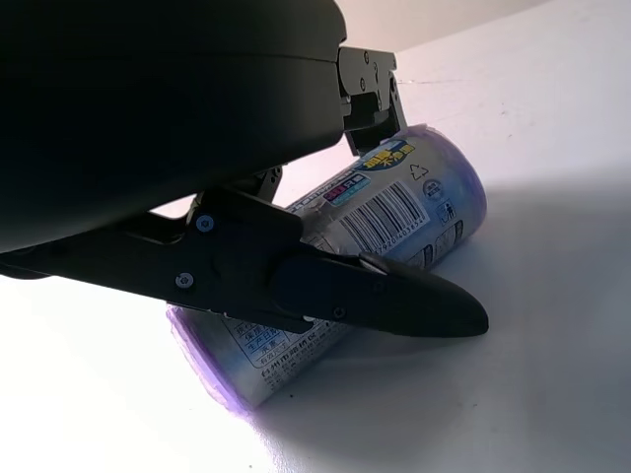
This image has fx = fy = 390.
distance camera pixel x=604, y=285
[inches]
5.0 inches.
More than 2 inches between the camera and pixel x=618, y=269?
Yes.
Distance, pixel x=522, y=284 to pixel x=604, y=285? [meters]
0.025 meters.
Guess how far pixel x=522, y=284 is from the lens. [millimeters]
139 millimeters.
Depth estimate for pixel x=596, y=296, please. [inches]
4.9 inches.
